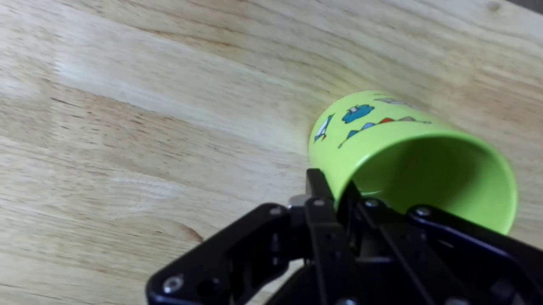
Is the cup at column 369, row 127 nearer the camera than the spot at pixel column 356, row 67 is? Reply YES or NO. YES
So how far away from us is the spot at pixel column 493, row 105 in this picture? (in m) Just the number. 0.220
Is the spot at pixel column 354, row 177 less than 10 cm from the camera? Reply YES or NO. NO
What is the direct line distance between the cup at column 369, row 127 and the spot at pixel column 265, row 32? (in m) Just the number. 0.097
